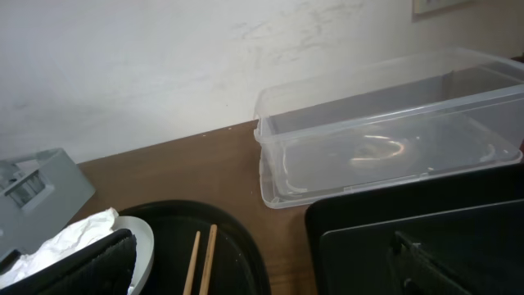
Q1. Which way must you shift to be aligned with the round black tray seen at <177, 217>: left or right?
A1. left

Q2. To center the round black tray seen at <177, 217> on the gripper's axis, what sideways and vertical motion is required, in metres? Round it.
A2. 0.12m to the left / 0.18m down

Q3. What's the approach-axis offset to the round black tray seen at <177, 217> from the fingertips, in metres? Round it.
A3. about 0.23m

